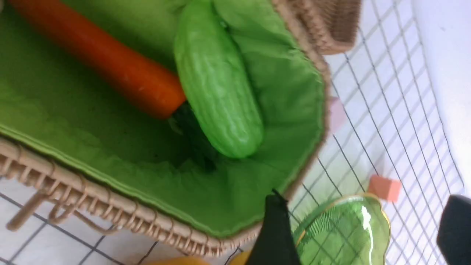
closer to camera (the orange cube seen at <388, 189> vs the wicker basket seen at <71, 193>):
wicker basket
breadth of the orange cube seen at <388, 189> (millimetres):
33
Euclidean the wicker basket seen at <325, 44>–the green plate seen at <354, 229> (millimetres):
399
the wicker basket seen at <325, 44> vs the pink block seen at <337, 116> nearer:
wicker basket
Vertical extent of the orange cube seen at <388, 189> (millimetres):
31
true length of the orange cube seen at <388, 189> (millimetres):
50
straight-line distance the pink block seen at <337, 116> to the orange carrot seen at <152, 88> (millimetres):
280
